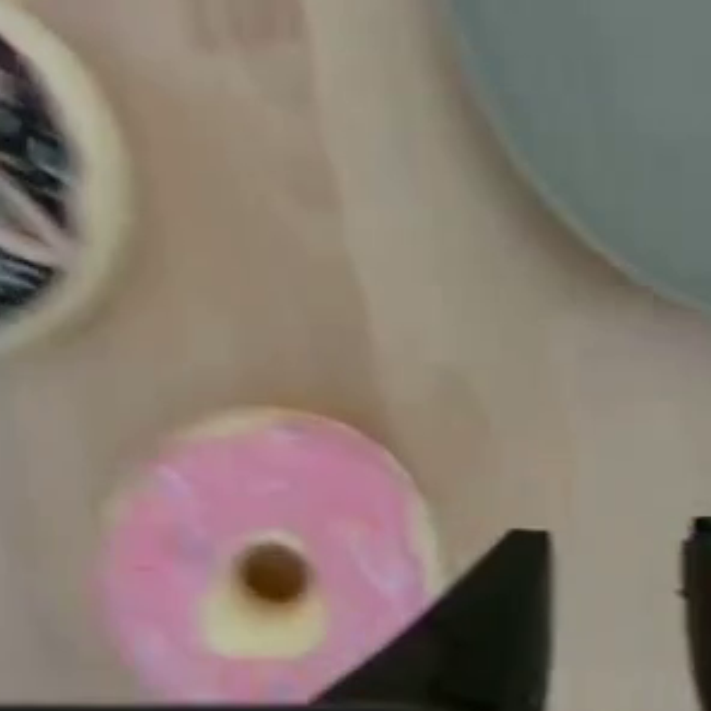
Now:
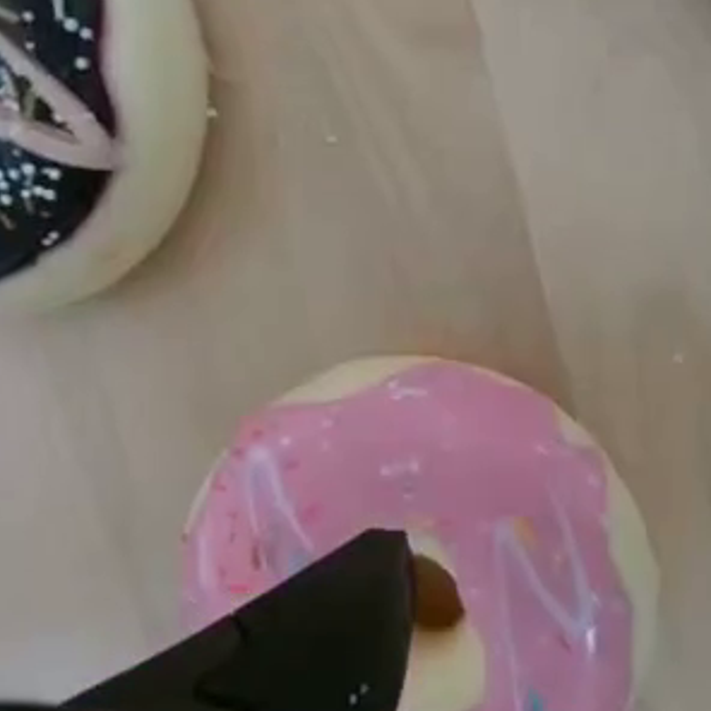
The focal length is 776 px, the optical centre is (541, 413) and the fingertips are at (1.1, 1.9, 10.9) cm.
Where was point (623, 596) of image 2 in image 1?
[422, 575]
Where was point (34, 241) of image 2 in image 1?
out of view
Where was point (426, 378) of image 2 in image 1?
[294, 427]
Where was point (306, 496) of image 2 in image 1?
[206, 503]
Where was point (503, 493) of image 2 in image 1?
[348, 506]
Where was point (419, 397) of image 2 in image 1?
[289, 437]
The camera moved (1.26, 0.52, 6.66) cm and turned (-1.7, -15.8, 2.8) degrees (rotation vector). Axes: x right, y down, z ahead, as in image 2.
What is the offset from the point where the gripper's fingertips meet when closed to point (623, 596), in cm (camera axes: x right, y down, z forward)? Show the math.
Same point in image 1: (422, 575)
Lens distortion: small
Corrected for the turn = (422, 575) rotated by (1.7, 15.8, -2.8) degrees = (645, 551)
Parallax in y = 551 − 596 = -45 px
Pixels from centre = 551 − 413 = 138 px
Depth = (focal length × move down − pixels from centre × move ahead) ÷ parallax = (776 × 0.52 − 138 × 6.66) ÷ (-45) = (403.52 − 919.08) ÷ (-45) = -515.56 ÷ (-45) = 11.5 cm
Right of the camera = (x − centre x) × depth ÷ focal length = (623 − 541) × 11.5 ÷ 776 = 1.2 cm
Down from the camera = (y − centre y) × depth ÷ focal length = (596 − 413) × 11.5 ÷ 776 = 2.7 cm
Offset = (right, down, depth) − fingertips = (1.2, 2.7, 11.5) − (1.1, 1.9, 10.9) = (0.1, 0.8, 0.6) cm
Between the fingers? yes
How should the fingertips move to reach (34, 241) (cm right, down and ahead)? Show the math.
Same point in image 1: out of view, so can't triangulate
Depth ≈ 12.4 cm
Right of the camera = (x − centre x) × depth ÷ focal length = (34 − 541) × 12.4 ÷ 776 = -8.1 cm
Down from the camera = (y − centre y) × depth ÷ focal length = (241 − 413) × 12.4 ÷ 776 = -2.7 cm
Offset = (right, down, depth) − fingertips = (-8.1, -2.7, 12.4) − (1.1, 1.9, 10.9) = (-9.2, -4.6, 1.5) cm
Between the fingers? no
